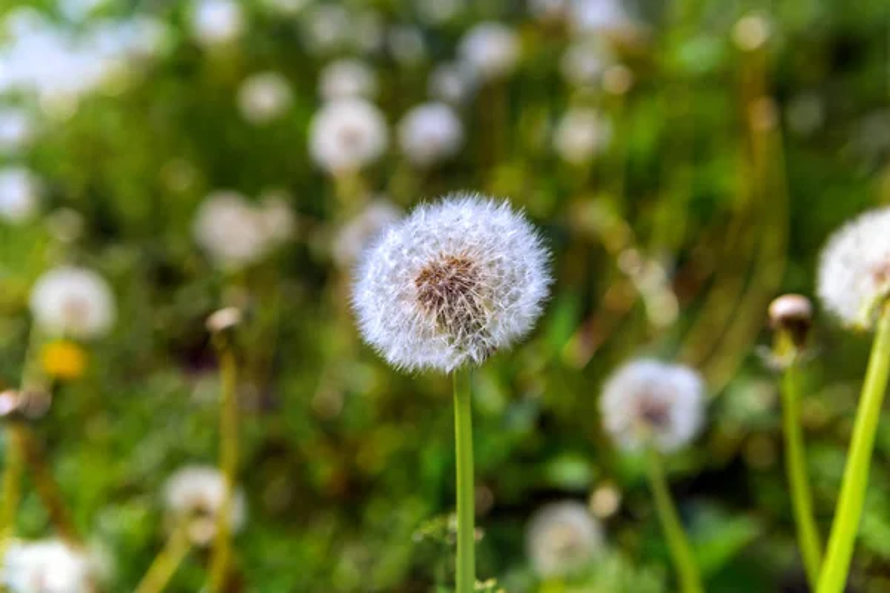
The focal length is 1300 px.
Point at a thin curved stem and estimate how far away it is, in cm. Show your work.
Position in the image: (800, 475)
Opposite edges: (788, 368), (815, 584)
Apparent span = √((815 − 788)² + (584 − 368)²) = 218 px
Physical span ≈ 6.2 cm
Depth = focal length × physical span / apparent span = 1300 × 6.2 / 218 = 37.0 cm
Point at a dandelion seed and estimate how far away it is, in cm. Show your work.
Position in the image: (451, 283)
Opposite edges: (362, 329), (540, 239)
Apparent span = √((540 − 362)² + (329 − 239)²) = 199 px
Physical span ≈ 4.5 cm
Depth = focal length × physical span / apparent span = 1300 × 4.5 / 199 = 29.4 cm
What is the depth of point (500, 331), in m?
0.283
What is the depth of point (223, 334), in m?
0.372
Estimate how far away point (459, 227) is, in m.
0.297
